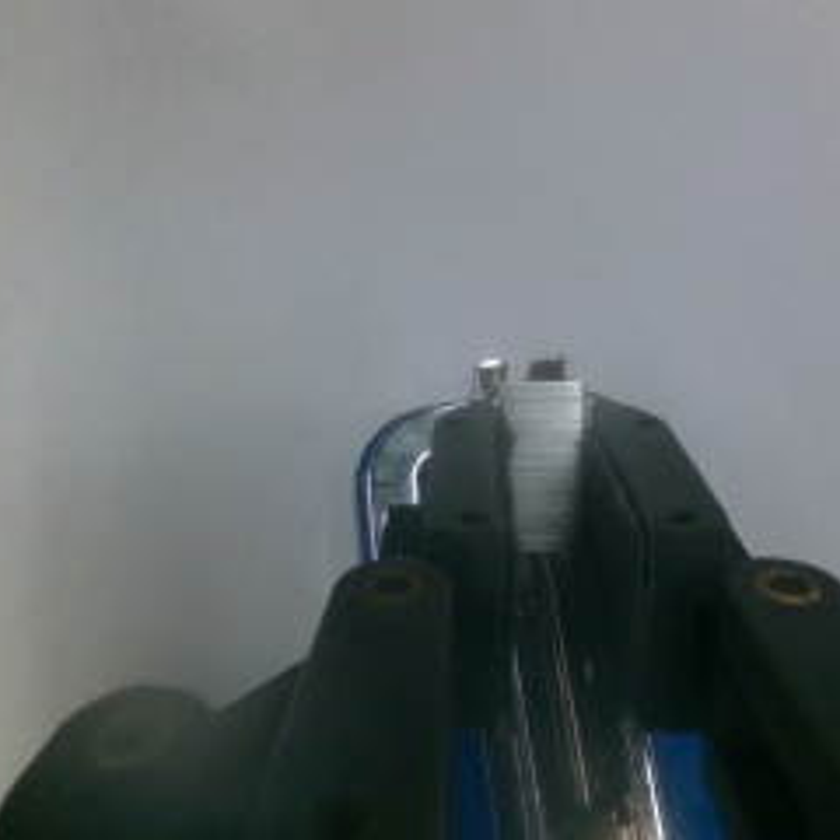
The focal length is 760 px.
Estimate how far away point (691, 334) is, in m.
0.165
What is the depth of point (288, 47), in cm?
19.1
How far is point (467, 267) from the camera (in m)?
0.169
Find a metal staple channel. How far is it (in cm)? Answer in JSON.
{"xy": [540, 463], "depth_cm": 9.6}
